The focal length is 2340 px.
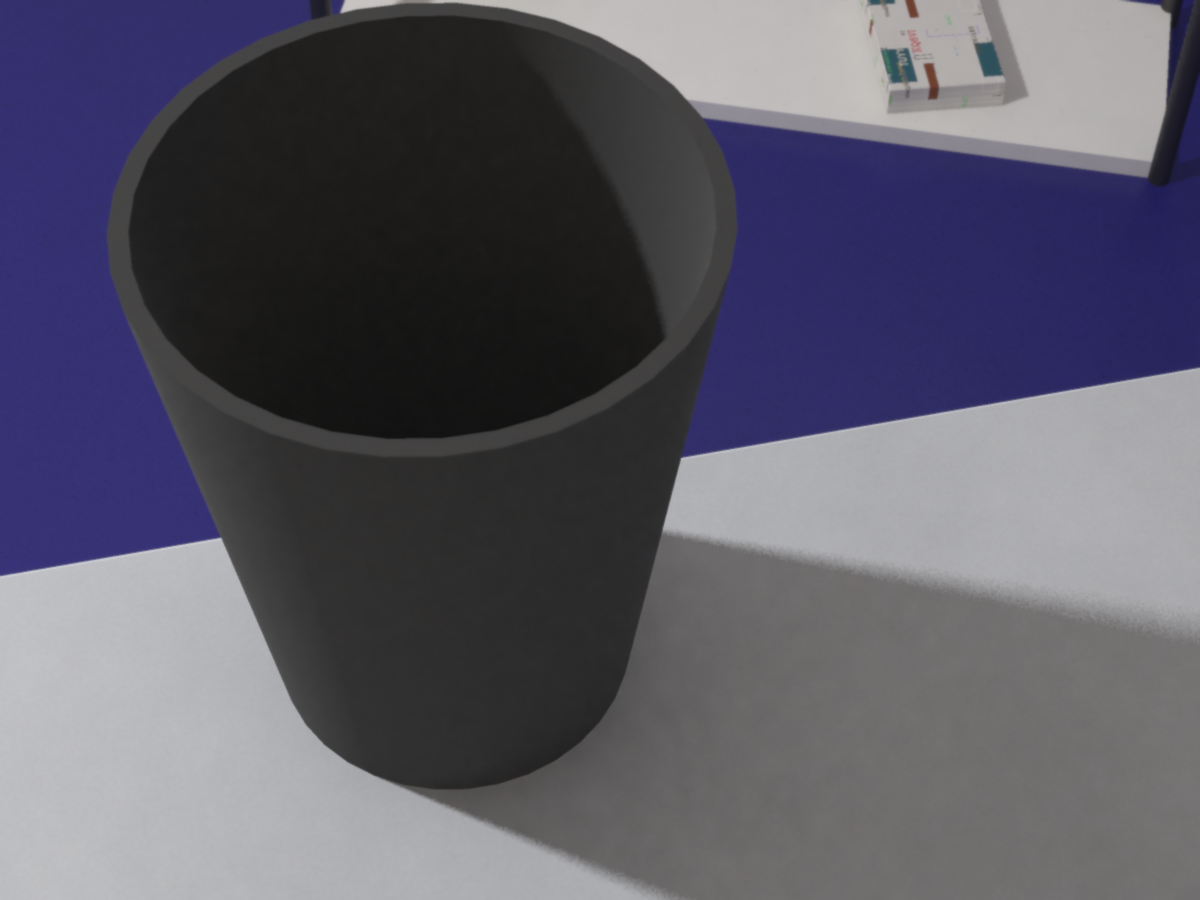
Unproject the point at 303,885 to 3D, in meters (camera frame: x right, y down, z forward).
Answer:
(-0.049, 0.072, 0.388)

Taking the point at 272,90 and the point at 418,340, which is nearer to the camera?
the point at 272,90

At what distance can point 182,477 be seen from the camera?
1.38m

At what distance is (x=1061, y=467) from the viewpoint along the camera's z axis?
1.454ft

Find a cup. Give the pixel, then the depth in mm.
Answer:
(432, 307), 400 mm

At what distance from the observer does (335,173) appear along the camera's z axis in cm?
37.5

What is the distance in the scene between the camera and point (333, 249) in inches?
15.15

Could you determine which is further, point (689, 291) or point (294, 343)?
point (294, 343)

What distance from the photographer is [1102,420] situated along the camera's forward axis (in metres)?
0.45

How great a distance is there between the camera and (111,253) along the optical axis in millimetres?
328

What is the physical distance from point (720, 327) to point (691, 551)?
1.03m

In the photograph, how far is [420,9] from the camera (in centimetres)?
36.0

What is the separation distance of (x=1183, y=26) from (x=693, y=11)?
1.125ft

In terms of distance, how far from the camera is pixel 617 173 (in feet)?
1.20

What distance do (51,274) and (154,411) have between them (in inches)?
5.36

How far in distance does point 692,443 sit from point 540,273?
1010 mm

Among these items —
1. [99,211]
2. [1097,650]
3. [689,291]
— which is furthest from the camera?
[99,211]

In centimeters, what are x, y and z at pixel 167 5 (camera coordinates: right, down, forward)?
(-30.3, -31.1, 163.8)
